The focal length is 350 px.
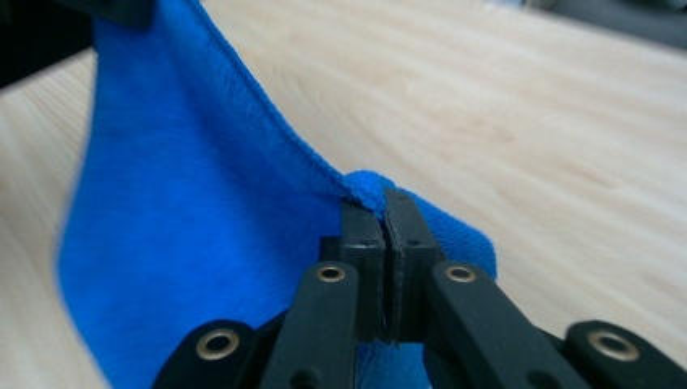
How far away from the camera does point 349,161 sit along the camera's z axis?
0.866ft

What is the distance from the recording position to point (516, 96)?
29.4 cm

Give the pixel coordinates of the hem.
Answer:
[368,188]

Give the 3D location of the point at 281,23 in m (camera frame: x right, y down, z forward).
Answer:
(-0.069, -0.191, 0.393)

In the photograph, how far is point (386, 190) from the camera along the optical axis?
0.11m

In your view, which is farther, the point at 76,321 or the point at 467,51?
the point at 467,51

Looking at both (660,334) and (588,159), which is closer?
(660,334)

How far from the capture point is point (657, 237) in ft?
0.69

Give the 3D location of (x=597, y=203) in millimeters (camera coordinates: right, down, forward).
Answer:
(165, 6, 227)

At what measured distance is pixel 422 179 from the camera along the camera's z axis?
250 millimetres

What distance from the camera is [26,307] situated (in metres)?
0.21

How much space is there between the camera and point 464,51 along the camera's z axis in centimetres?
33.7

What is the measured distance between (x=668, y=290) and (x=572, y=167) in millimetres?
91

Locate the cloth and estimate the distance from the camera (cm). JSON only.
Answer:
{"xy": [187, 243], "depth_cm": 21.3}

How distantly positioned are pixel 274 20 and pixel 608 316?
403 millimetres

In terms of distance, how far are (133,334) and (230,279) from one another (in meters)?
0.06

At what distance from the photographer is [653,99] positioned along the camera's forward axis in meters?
0.28

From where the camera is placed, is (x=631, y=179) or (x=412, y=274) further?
(x=631, y=179)

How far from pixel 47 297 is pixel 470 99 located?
33.3 cm
